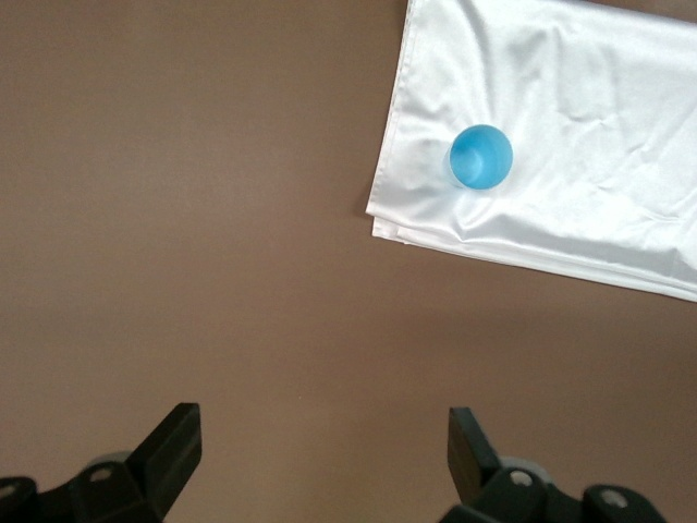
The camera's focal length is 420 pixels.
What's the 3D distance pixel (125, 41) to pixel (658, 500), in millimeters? It comes to 1005 millimeters.
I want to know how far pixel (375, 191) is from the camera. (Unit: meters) 0.565 meters, roughly.
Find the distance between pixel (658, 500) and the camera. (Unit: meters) It's roughly 0.633 meters from the lens.
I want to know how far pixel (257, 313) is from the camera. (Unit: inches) 23.6 inches.
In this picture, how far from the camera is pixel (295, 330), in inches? It's about 23.7 inches away.
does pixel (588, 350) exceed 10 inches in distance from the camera yes
